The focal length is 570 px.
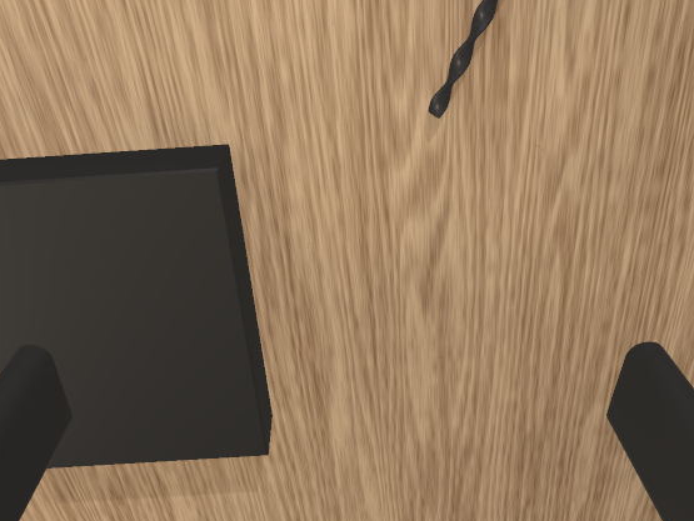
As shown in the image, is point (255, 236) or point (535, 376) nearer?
point (255, 236)

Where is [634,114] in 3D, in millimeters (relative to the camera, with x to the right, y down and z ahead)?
(93, -47, 187)

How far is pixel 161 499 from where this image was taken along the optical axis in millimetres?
271

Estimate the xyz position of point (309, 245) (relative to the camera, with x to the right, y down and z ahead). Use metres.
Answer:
(-0.014, -0.005, 0.206)

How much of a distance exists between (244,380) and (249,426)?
0.91 inches

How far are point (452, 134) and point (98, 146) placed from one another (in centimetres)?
11.5

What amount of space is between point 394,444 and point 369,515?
0.165 feet

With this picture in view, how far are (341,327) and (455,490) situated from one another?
11.1 cm

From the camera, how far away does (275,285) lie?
0.214m

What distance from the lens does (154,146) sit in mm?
186

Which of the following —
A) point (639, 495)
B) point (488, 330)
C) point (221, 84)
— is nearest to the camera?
point (221, 84)

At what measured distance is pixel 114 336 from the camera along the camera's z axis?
0.195m

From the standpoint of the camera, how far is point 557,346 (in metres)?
0.234

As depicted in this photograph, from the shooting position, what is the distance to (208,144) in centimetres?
18.6

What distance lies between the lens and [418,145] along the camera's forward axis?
0.189 metres

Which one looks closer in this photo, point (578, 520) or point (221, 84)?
point (221, 84)

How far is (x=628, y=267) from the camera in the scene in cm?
21.6
